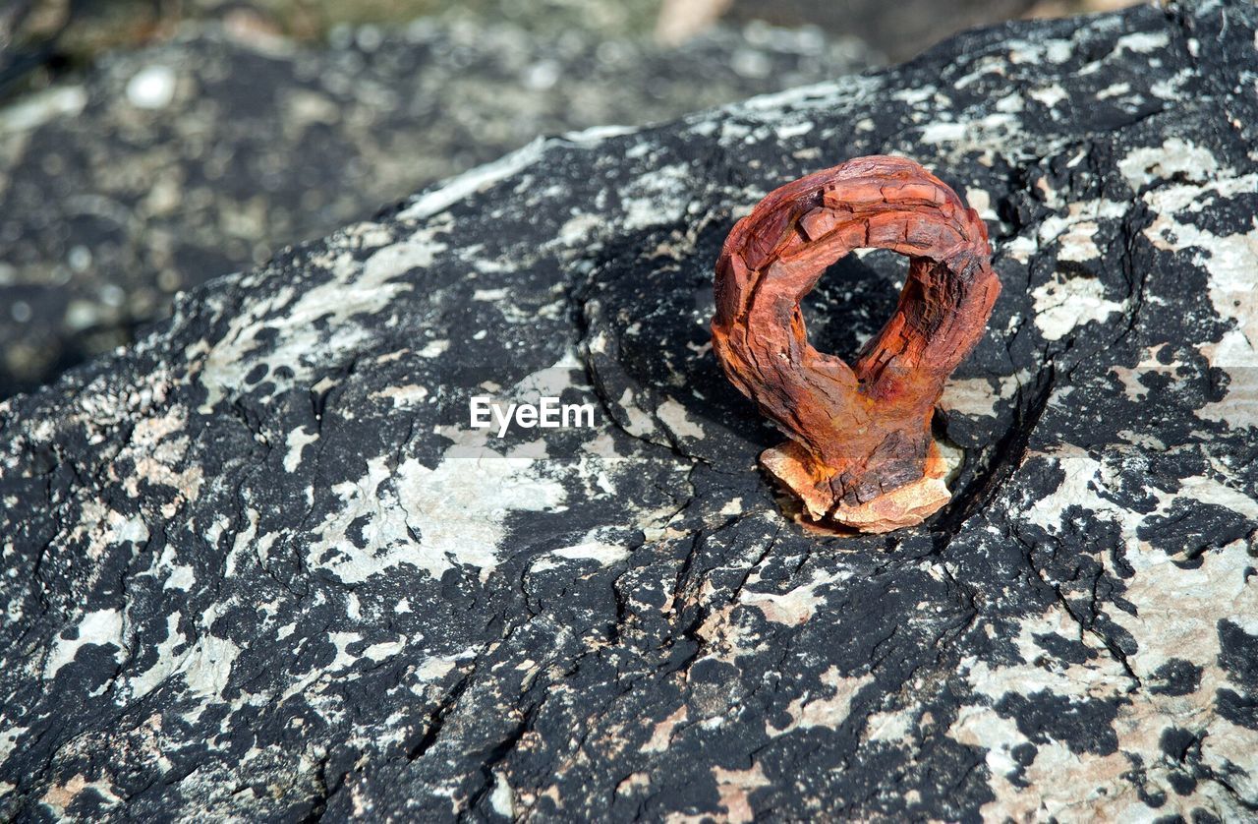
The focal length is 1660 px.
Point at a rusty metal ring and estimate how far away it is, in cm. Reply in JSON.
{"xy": [890, 373], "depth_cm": 60.0}
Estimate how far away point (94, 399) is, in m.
0.723
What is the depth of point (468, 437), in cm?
67.5
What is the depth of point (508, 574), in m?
0.632
